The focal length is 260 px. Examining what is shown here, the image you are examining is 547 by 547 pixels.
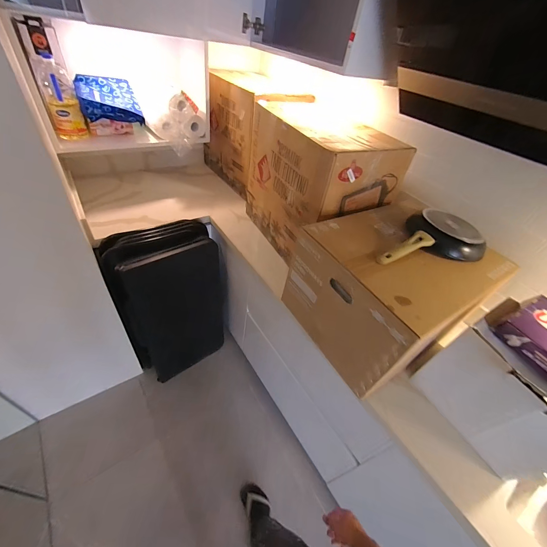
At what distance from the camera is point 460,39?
1011 millimetres

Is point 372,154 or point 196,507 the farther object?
point 196,507

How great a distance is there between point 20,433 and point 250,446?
101.1cm

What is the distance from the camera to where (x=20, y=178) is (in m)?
0.730

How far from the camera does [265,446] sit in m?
1.354

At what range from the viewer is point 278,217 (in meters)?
1.082

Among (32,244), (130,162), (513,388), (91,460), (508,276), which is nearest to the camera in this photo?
(513,388)

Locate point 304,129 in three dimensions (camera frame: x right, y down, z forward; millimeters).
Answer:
(100, -469, 849)

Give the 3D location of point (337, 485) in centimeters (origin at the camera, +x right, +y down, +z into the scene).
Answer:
(28.5, 93.9, 117.0)

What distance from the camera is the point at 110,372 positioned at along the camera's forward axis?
4.262 ft

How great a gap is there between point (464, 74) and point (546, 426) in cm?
123.0

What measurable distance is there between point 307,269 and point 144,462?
1.159m

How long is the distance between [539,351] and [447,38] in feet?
3.962

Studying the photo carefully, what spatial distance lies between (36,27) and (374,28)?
3.743 feet

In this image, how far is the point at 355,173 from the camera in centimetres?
81.3

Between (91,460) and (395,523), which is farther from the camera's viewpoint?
(91,460)

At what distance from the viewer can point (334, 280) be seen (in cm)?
71.1

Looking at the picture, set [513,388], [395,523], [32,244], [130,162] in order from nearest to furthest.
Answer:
[513,388]
[32,244]
[395,523]
[130,162]

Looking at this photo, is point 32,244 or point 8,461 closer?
point 32,244

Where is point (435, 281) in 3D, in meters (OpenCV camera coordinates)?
(0.423, 0.021, 0.682)

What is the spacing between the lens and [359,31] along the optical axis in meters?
0.702

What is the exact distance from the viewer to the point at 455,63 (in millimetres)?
1046

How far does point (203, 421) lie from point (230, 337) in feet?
1.541
